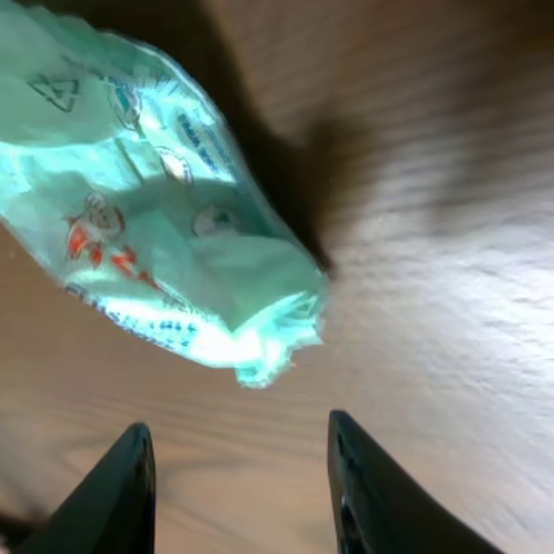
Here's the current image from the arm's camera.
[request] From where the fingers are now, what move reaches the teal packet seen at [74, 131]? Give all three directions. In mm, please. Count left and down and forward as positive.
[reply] (+29, -57, +25)
